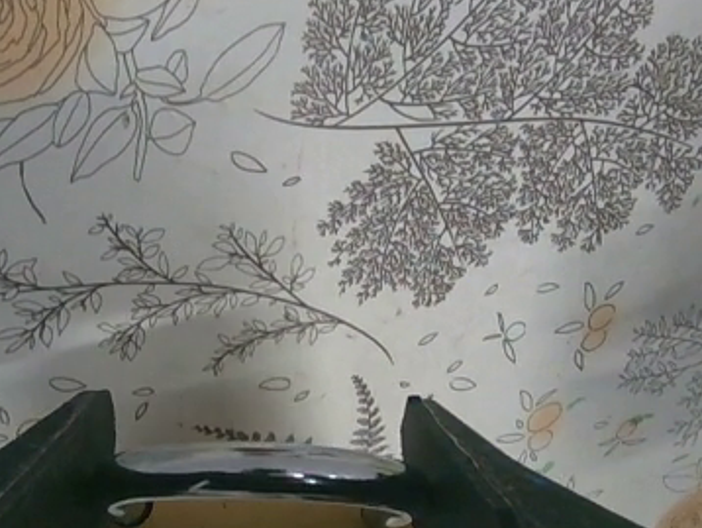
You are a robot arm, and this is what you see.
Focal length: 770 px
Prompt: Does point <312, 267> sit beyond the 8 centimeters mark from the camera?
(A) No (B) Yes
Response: B

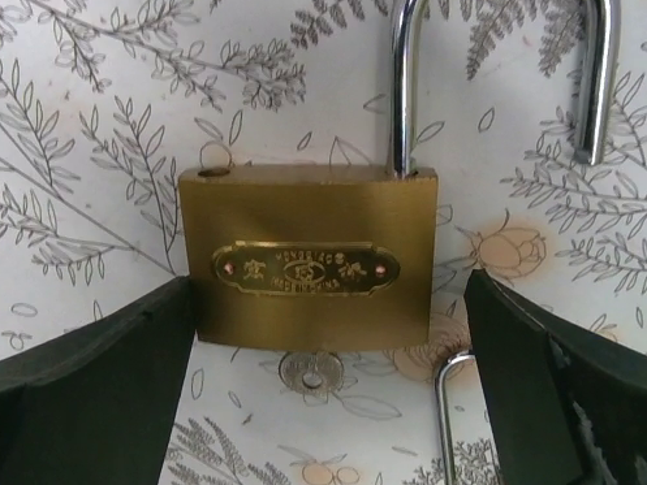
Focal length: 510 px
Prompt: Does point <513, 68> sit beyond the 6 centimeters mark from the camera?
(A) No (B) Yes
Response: B

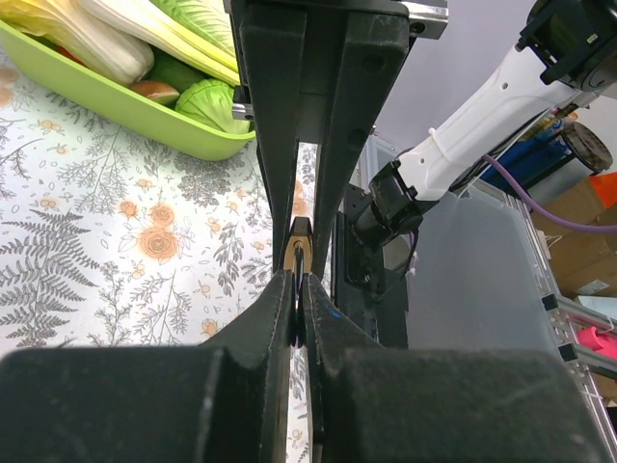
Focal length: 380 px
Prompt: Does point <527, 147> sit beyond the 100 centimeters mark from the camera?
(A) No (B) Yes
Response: B

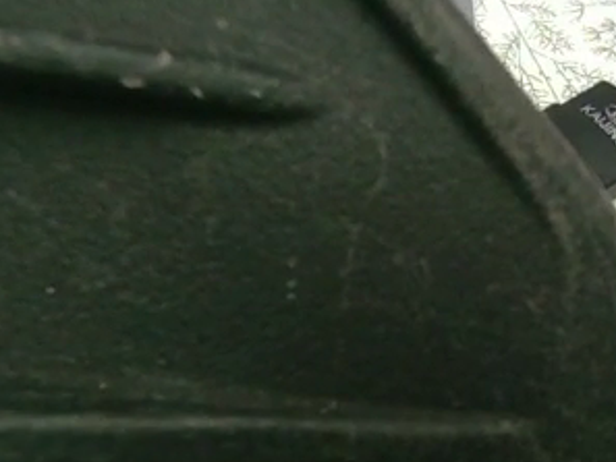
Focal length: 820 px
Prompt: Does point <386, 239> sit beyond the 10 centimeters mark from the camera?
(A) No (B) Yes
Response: A

